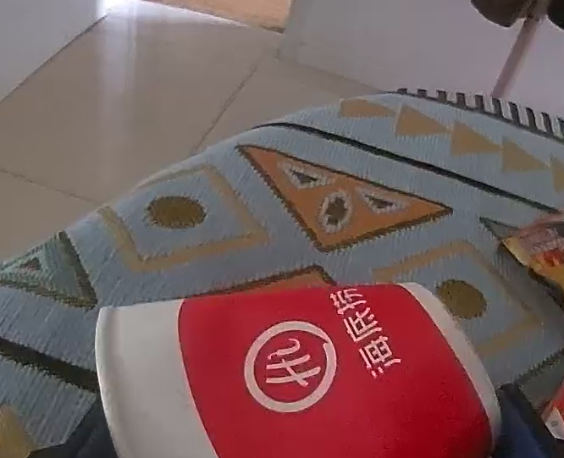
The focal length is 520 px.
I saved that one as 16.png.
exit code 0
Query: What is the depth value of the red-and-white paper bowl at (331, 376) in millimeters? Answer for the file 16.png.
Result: about 104 mm
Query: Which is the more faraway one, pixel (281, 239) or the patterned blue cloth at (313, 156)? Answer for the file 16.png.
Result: the patterned blue cloth at (313, 156)
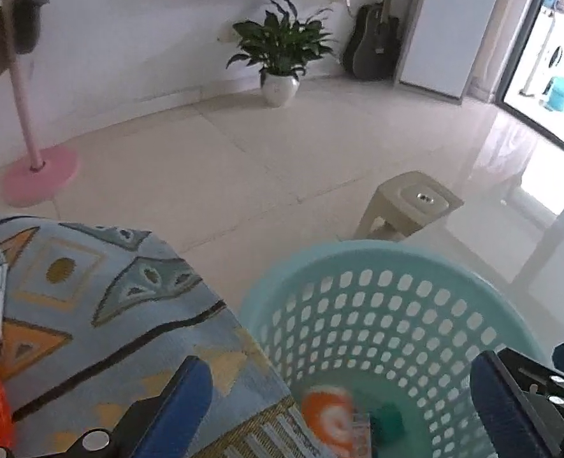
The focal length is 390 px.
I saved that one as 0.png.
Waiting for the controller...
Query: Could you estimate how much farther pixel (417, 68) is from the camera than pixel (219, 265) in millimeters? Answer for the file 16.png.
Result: about 1484 mm
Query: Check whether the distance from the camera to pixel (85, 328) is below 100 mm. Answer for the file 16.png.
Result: nope
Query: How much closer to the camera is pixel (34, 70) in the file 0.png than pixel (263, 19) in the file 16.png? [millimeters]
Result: 772 mm
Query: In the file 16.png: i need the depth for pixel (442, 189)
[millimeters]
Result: about 208 mm
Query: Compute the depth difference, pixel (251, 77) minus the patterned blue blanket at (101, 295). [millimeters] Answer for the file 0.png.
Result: about 1777 mm
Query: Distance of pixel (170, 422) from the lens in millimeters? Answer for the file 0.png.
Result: about 83 mm
